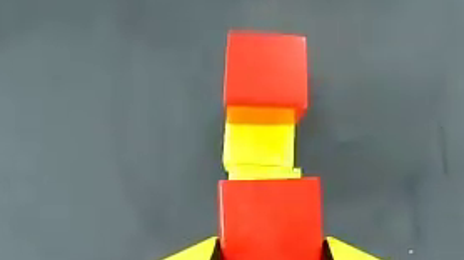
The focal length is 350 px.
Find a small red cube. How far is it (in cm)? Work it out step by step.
Location: (269, 227)
Opposite edges: (218, 231), (320, 227)
Apparent size = sqrt((320 - 218)**2 + (231 - 227)**2) = 102 px
True size ~ 3.2 cm
Depth = focal length * true size / apparent size = 350 * 3.2 / 102 = 11.0 cm
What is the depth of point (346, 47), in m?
0.272
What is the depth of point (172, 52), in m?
0.253
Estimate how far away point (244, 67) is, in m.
0.128
